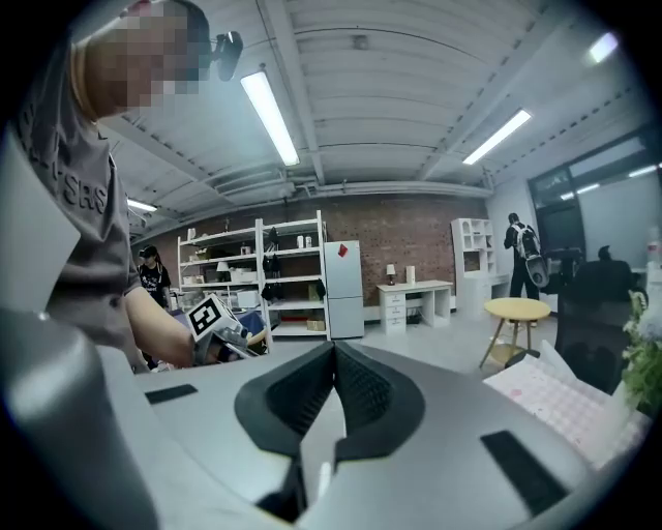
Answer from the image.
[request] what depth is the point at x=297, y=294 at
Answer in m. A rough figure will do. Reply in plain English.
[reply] Relative to the camera, the point at x=297, y=294 sits at a depth of 2.9 metres.
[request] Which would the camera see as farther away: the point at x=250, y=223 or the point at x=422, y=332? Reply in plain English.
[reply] Of the point at x=250, y=223 and the point at x=422, y=332, the one with the larger depth is the point at x=250, y=223.
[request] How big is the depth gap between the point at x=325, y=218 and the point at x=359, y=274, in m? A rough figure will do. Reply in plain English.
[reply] The front-to-back separation from the point at x=359, y=274 back to the point at x=325, y=218 is 0.7 metres.
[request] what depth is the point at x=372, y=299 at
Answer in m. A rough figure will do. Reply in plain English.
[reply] The camera is separated from the point at x=372, y=299 by 2.9 metres.
